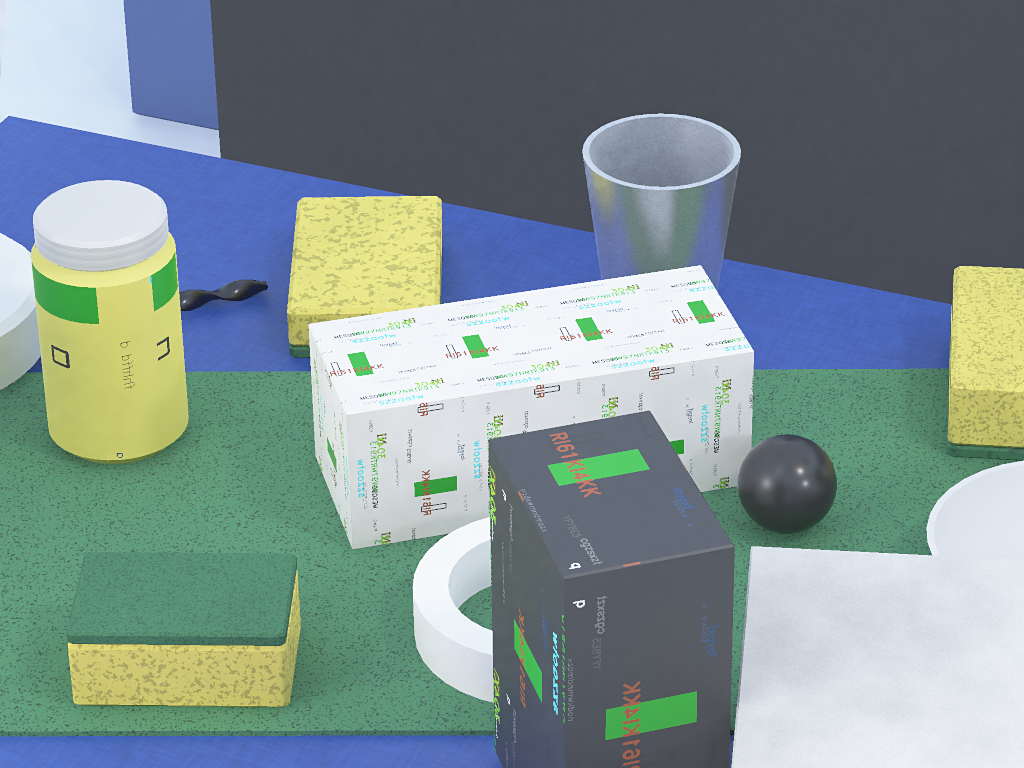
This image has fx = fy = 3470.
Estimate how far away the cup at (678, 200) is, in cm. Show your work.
True span ≈ 6.7 cm
Opposite edges: (588, 192), (731, 205)
Span in pixels = √((731 - 588)² + (205 - 192)²) = 144 px
Depth = focal length × true span / span in pixels = 3470 × 6.7 / 144 = 161.5 cm
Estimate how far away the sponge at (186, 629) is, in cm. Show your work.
True span ≈ 9.5 cm
Opposite edges: (67, 628), (299, 630)
Span in pixels = √((299 - 67)² + (630 - 628)²) = 232 px
Depth = focal length × true span / span in pixels = 3470 × 9.5 / 232 = 142.1 cm
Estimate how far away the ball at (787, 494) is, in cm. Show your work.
True span ≈ 4.2 cm
Opposite edges: (787, 434), (787, 533)
Span in pixels = 533 - 434 = 99 px
Depth = focal length × true span / span in pixels = 3470 × 4.2 / 99 = 147.2 cm
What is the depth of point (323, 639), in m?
1.436
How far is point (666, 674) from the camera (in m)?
1.253
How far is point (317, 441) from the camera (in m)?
1.538
